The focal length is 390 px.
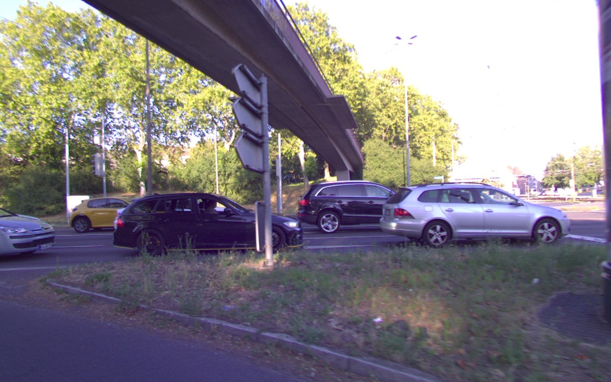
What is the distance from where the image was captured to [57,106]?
128ft

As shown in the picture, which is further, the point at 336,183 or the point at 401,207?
the point at 336,183

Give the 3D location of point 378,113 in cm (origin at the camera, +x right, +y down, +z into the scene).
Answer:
(973, -1004, 5305)

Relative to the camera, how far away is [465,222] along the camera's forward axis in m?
9.14

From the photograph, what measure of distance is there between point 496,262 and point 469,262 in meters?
0.40

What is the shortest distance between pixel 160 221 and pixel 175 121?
37.2 m

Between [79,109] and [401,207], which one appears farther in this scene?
[79,109]

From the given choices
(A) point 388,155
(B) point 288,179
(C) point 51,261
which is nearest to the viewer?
(C) point 51,261

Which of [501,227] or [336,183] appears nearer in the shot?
[501,227]

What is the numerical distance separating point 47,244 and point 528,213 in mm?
11474

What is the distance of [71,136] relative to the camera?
50.7m

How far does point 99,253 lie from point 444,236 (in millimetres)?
8397

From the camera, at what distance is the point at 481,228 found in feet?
30.1

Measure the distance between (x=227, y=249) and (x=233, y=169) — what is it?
120ft

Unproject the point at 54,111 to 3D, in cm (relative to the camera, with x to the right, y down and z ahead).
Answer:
(-2686, -825, 4189)

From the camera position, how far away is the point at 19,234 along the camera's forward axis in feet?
28.8

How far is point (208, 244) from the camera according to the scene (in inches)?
352

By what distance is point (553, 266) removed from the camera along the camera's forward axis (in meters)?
6.16

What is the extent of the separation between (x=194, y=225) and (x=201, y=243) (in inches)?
17.0

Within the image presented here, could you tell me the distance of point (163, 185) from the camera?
51634 mm

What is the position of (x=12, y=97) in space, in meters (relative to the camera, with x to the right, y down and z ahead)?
(-30.61, -9.55, 40.85)

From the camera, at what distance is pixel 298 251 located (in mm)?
7718

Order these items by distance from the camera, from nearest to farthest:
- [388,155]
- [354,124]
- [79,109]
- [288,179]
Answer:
[354,124] → [79,109] → [388,155] → [288,179]
